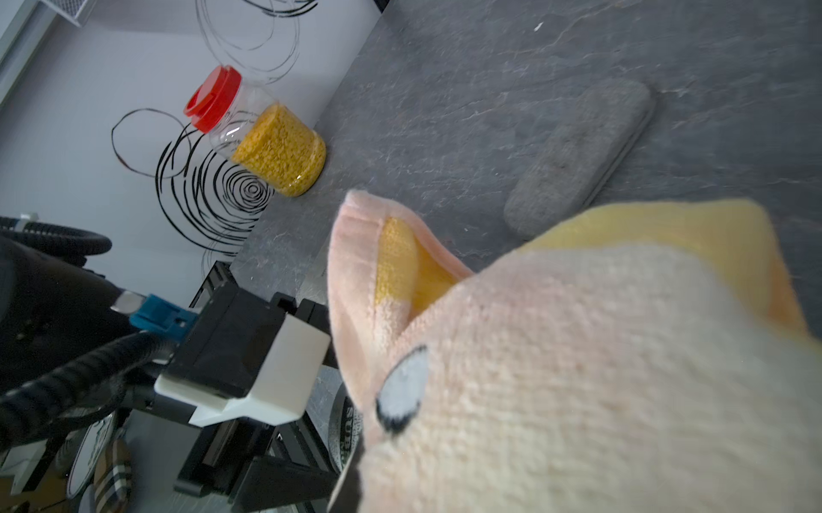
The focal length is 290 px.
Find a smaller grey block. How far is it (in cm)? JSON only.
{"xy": [592, 140], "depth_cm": 25.4}
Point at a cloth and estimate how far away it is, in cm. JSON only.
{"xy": [603, 375], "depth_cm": 4.7}
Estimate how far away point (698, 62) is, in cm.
26.0
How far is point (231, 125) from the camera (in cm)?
45.9
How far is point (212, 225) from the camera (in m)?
0.666
